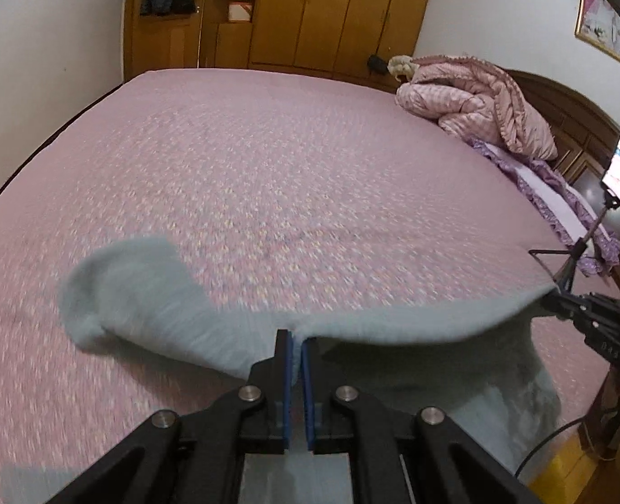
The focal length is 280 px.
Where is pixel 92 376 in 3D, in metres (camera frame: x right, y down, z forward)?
(-0.163, 0.092, 0.145)

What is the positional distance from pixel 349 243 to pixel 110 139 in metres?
0.471

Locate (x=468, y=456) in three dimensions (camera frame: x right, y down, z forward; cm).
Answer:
(4.1, 5.1, 4.8)

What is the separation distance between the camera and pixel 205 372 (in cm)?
17.7

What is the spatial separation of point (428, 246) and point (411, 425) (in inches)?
11.99

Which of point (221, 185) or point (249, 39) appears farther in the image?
point (249, 39)

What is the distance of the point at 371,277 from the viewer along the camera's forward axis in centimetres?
28.0

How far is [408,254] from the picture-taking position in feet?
1.046

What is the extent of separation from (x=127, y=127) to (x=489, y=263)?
0.690 meters

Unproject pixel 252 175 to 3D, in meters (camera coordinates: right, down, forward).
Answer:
(-0.079, -0.107, 0.371)

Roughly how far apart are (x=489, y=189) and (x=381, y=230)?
0.462 metres

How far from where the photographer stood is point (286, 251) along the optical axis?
281 mm

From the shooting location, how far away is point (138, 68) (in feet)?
5.648

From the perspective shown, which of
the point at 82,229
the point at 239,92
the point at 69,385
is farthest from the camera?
the point at 239,92

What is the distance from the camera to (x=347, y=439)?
63 mm

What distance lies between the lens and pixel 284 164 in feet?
1.348

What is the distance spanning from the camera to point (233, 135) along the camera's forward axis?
45.7 cm

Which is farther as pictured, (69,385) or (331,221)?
(331,221)

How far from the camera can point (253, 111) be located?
1.875 ft

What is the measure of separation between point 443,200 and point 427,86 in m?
0.806

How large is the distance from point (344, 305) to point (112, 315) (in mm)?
197

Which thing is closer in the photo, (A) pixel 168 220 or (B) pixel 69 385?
(B) pixel 69 385

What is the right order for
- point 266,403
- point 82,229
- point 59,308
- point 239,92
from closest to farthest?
point 266,403 < point 59,308 < point 82,229 < point 239,92
